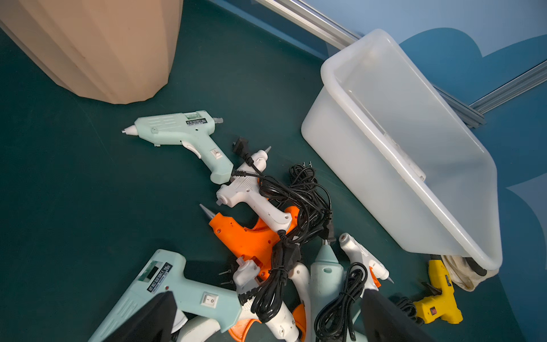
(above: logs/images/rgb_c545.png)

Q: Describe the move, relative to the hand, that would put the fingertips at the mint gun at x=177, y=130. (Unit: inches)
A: My fingers reach the mint gun at x=177, y=130 once I move 4.6 inches to the left, 1.4 inches up and 7.3 inches forward.
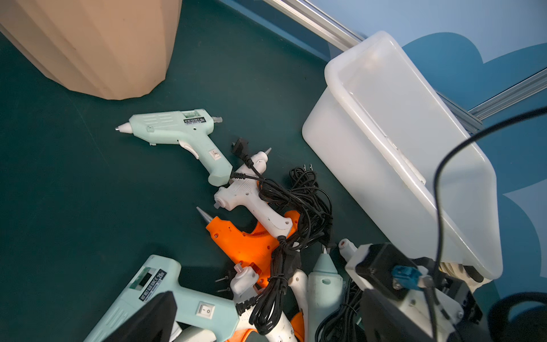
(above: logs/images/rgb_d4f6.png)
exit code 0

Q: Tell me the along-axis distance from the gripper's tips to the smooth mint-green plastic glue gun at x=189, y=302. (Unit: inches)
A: The forward offset of the smooth mint-green plastic glue gun at x=189, y=302 from the gripper's fingertips along the gripper's axis is 1.9 inches.
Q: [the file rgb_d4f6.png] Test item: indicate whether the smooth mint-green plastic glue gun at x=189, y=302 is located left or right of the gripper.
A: In the photo, the smooth mint-green plastic glue gun at x=189, y=302 is found to the left of the gripper.
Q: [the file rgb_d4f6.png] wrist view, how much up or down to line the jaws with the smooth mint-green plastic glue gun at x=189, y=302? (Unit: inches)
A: In the tool frame, the up-or-down offset from the tool line to the smooth mint-green plastic glue gun at x=189, y=302 is 3.2 inches down.
